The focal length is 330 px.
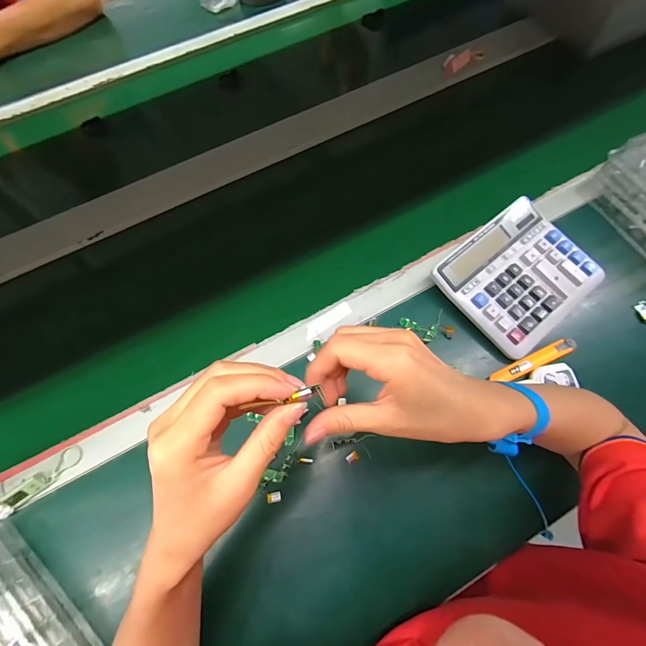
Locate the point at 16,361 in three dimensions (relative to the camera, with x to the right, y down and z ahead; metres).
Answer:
(-0.658, 0.083, 0.702)

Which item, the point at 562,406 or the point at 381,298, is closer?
the point at 562,406

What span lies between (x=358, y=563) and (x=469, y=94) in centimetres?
104.6

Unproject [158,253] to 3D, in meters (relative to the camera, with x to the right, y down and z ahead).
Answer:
(-0.457, -0.193, 0.907)

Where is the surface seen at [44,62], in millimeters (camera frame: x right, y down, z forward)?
(-646, -604, 758)

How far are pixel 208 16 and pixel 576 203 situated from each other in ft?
3.065

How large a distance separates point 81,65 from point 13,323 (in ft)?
2.101

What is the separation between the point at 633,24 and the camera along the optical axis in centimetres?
65.2

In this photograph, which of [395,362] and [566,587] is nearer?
[395,362]

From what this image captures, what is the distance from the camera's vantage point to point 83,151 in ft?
2.778

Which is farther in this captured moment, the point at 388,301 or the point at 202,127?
the point at 202,127

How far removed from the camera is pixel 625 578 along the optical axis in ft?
0.707

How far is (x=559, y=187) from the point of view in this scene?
0.532 metres

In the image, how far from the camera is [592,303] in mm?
440

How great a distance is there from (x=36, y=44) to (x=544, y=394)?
1.184 meters

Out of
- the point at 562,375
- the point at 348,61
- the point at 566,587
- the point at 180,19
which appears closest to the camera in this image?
the point at 566,587

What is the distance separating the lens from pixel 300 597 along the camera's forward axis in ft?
1.115

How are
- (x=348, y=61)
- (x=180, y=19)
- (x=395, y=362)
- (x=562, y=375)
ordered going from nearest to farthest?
(x=395, y=362) → (x=562, y=375) → (x=180, y=19) → (x=348, y=61)

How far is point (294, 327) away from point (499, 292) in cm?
27.4

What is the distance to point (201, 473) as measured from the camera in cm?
17.3

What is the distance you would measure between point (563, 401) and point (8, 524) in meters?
0.612

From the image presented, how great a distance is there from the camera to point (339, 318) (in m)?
0.449

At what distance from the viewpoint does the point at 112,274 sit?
84.7 centimetres
